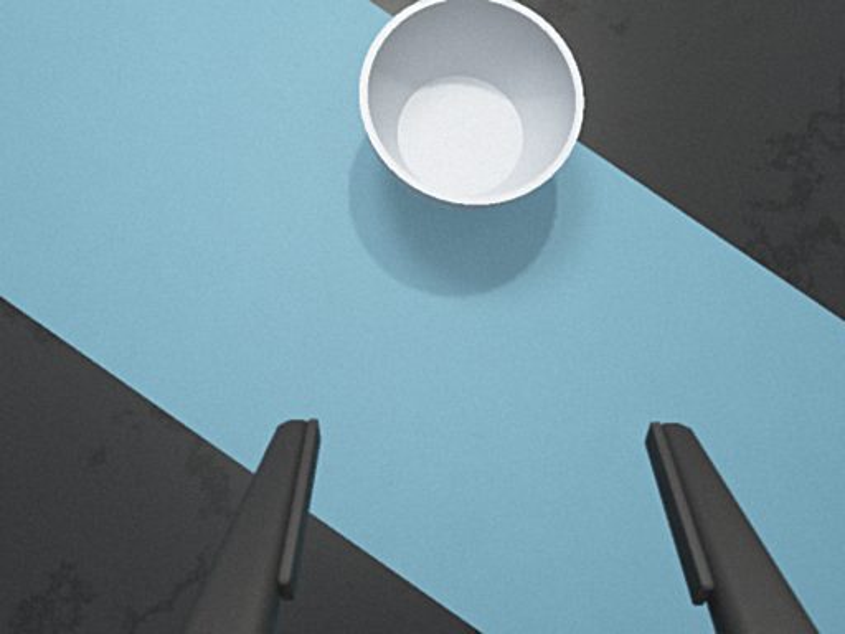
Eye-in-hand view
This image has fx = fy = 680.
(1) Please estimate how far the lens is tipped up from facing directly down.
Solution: 9 degrees.
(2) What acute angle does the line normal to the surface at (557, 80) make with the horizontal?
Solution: 12 degrees.
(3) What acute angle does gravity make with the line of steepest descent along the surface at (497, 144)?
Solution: 90 degrees.
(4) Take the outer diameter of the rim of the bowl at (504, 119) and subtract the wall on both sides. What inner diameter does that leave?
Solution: 3.4 inches.
